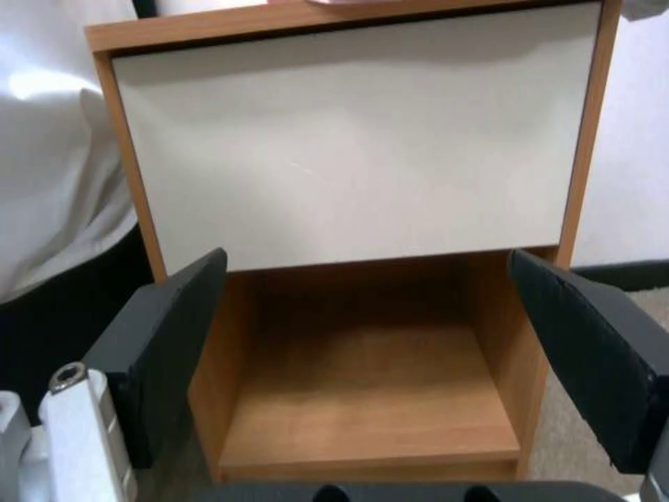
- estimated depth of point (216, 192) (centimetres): 28.5
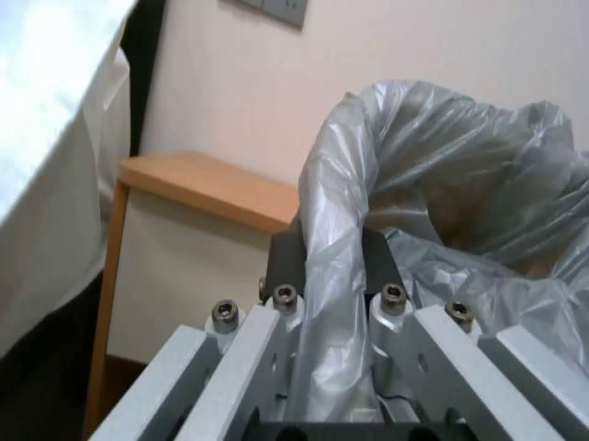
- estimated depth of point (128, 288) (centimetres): 31.4
